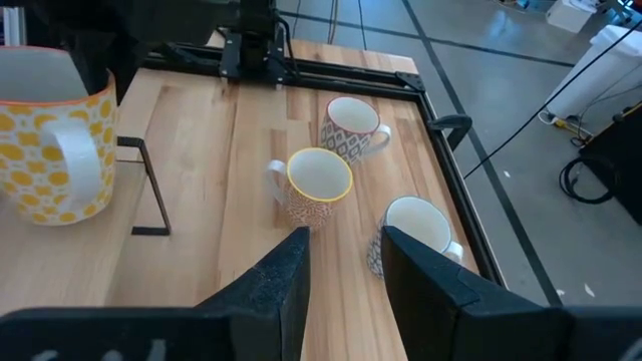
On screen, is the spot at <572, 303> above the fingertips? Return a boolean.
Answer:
False.
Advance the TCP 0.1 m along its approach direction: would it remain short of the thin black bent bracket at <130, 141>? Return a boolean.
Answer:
True
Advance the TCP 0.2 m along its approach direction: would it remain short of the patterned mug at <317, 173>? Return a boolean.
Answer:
True
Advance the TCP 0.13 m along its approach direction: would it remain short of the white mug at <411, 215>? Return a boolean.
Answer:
True
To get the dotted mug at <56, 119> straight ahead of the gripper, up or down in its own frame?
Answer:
In gripper coordinates, pointing straight at the dotted mug at <56, 119> requires the gripper to move up.
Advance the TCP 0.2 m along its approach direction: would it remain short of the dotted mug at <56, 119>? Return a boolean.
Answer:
False
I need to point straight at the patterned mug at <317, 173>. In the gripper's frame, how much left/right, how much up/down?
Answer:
It's 0.014 m to the left and 0.086 m down in the gripper's frame.
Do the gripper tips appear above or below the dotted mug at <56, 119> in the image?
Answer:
In the image, the gripper tips are below the dotted mug at <56, 119>.
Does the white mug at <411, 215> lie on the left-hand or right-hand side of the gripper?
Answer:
I'd say right.
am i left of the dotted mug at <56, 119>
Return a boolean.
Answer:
False
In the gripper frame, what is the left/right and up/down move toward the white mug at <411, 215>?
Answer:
To center the white mug at <411, 215> on the tool axis, the gripper moves 0.107 m to the right and 0.129 m down.
